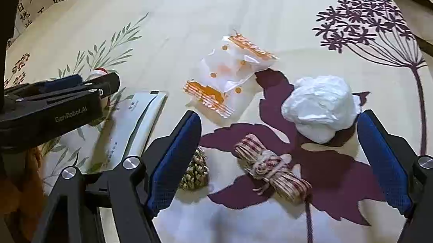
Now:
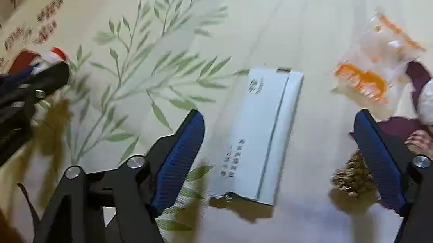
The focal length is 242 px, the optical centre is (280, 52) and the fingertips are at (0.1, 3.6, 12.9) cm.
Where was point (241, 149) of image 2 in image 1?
[110, 157]
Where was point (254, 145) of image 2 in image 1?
[117, 155]
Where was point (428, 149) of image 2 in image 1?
[251, 152]
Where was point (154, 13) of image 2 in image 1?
[86, 60]
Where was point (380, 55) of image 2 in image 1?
[220, 70]
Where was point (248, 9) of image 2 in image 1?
[146, 47]
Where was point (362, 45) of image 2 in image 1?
[208, 64]
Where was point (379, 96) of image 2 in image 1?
[217, 106]
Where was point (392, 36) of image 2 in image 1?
[238, 51]
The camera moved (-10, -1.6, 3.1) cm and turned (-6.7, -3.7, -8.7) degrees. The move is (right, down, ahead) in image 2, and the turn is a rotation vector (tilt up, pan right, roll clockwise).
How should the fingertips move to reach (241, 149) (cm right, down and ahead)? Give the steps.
Same point in image 1: (110, 157)
Lens distortion: too large to triangulate
Depth by eye: about 12.1 cm
Right of the camera: about -2.1 cm
Down from the camera: about 5.2 cm
From the fingertips = (right, down, depth) - fingertips = (-2.1, 5.2, 12.1) - (0.1, 3.6, 12.9) = (-2.2, 1.6, -0.8) cm
If I closed now, would that point be between the fingertips? maybe
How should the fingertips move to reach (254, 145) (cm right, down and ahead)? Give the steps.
Same point in image 1: (117, 155)
Lens distortion: too large to triangulate
Depth by eye: about 12.1 cm
Right of the camera: about -1.3 cm
Down from the camera: about 5.0 cm
From the fingertips = (right, down, depth) - fingertips = (-1.3, 5.0, 12.1) - (0.1, 3.6, 12.9) = (-1.4, 1.4, -0.8) cm
If I closed now, would that point be between the fingertips? maybe
